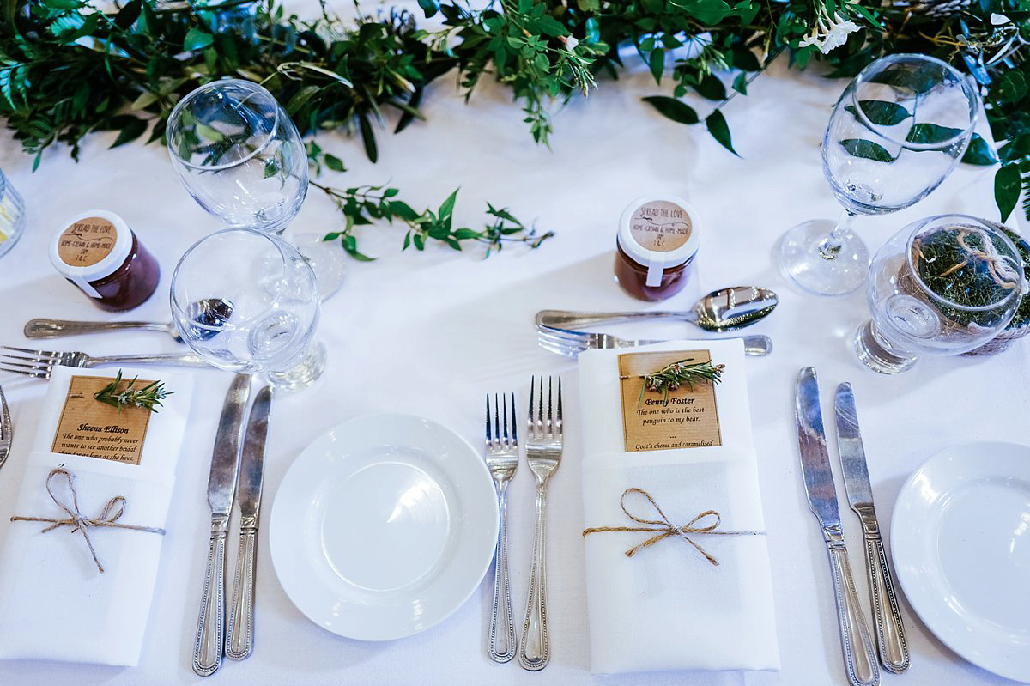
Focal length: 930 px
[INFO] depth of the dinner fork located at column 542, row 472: 65.8 centimetres
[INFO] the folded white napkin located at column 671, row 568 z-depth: 59.7 centimetres
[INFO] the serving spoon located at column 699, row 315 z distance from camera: 70.8 centimetres
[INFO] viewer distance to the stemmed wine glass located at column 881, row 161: 65.3 centimetres
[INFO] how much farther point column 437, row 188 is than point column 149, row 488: 14.1 centimetres
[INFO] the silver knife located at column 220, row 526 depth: 64.6 centimetres
